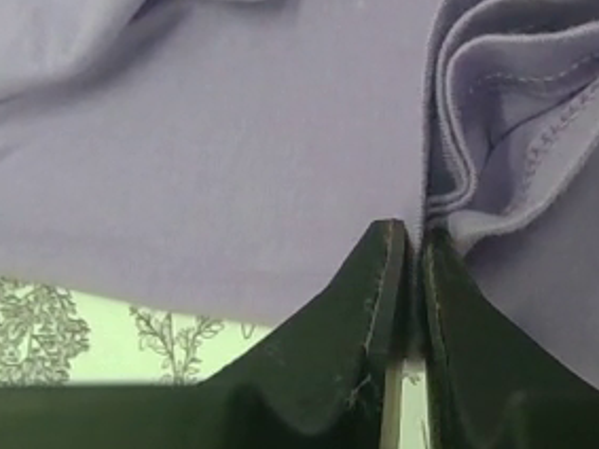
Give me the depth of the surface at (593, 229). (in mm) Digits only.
185
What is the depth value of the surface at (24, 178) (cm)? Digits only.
29.7
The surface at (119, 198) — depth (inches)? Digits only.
10.8
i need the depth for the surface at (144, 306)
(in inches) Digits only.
10.6
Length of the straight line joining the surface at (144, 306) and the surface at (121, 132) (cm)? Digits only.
5.6
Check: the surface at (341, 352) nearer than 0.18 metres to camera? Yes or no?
Yes
